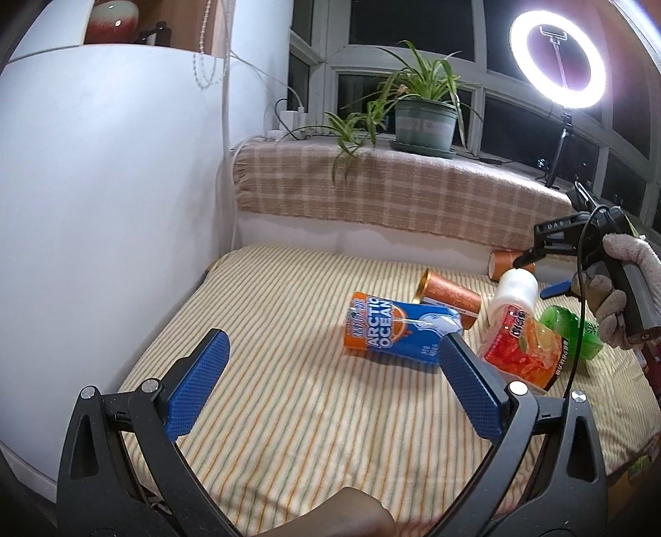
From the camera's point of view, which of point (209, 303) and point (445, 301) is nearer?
point (445, 301)

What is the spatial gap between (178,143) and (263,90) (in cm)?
30.3

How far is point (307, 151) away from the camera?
1.369ft

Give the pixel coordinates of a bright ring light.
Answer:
(557,65)

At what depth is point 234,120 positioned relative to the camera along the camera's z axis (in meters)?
0.434

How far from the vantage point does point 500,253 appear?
40.3 centimetres

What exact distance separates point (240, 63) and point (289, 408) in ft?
1.955

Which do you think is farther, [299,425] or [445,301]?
[445,301]

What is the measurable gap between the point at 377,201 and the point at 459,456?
0.395 meters

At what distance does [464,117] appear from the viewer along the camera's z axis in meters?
0.909

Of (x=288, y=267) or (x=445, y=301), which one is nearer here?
(x=445, y=301)

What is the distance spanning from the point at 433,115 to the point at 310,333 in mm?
451

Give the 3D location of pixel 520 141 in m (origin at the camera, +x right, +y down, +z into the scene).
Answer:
(0.914, -0.579, 0.875)

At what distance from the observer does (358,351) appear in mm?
282

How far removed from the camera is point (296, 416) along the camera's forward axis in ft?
0.681

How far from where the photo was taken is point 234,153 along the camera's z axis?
44.3 centimetres

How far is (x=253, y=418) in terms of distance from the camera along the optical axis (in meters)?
0.200

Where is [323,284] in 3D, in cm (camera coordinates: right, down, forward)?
(-1.2, 3.6, 39.7)
